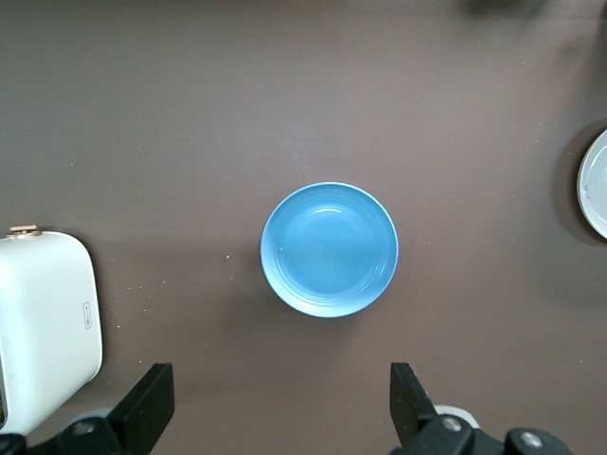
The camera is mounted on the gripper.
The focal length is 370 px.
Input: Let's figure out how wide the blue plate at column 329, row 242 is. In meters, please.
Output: Around 0.197 m across.
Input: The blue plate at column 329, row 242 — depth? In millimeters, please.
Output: 546 mm or so.
